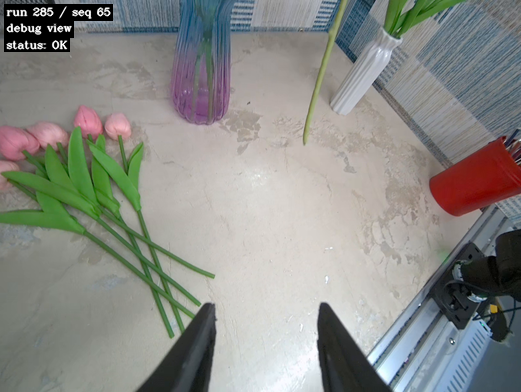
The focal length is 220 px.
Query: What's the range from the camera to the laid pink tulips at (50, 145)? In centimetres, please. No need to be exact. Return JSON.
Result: {"value_cm": 30}
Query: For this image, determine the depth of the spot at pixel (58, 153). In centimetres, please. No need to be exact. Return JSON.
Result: {"value_cm": 32}
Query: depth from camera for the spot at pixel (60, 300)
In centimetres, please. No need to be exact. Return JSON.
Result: {"value_cm": 26}
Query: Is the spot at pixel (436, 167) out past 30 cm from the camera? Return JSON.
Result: {"value": true}
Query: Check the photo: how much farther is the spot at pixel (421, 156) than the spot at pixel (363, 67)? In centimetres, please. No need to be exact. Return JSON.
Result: {"value_cm": 12}
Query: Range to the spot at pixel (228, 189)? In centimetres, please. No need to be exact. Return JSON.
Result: {"value_cm": 37}
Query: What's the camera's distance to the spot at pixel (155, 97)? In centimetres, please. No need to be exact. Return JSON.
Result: {"value_cm": 41}
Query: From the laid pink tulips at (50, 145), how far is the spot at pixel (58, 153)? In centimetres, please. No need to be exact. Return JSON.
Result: {"value_cm": 2}
